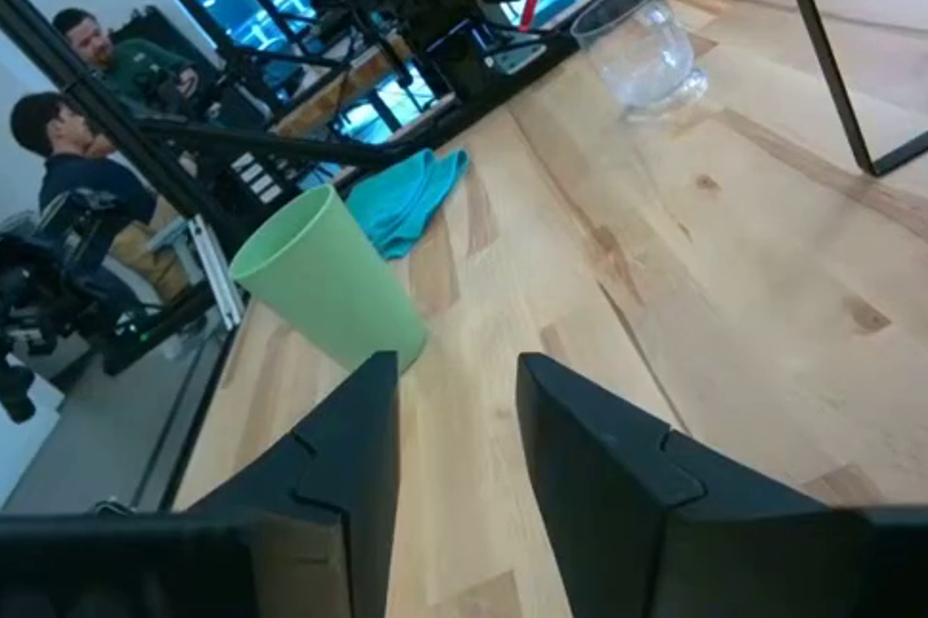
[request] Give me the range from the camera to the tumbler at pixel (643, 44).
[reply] Roughly 0.448 meters
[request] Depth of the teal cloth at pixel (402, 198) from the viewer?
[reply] Roughly 0.637 meters
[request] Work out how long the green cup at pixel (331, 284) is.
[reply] Roughly 0.137 meters
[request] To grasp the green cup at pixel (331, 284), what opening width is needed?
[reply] Roughly 0.068 meters
